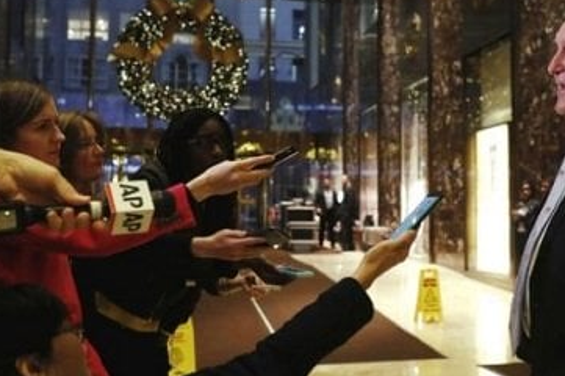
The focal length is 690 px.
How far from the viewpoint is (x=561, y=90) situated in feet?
5.23

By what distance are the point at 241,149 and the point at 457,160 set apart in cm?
571

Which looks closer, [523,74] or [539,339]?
[539,339]

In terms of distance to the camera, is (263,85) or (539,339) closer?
(539,339)

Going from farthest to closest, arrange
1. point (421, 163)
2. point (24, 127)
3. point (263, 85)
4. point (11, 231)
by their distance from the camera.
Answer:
1. point (263, 85)
2. point (421, 163)
3. point (24, 127)
4. point (11, 231)

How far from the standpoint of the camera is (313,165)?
17.1m

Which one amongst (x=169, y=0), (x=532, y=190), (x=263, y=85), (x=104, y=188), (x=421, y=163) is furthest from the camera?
(x=263, y=85)

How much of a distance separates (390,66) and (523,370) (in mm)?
9074

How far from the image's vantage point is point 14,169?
3.04 ft

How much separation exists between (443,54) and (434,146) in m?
1.35

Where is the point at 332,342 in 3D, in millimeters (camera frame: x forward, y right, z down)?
(906, 66, 203)

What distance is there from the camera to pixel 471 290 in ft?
25.2

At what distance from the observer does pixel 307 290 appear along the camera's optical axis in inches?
307

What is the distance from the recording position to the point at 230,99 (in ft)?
47.0

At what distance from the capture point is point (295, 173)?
17714 millimetres

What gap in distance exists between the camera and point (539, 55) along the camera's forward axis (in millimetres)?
7129

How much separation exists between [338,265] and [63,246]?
9621 millimetres

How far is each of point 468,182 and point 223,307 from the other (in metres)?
4.29

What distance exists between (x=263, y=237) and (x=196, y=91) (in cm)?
1299

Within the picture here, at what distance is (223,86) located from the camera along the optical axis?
1405cm

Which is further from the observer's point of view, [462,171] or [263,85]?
[263,85]

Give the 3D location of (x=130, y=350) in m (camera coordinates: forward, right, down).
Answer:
(1.84, -0.40, 0.43)

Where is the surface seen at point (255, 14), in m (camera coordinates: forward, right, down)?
(17.63, -0.66, -4.37)
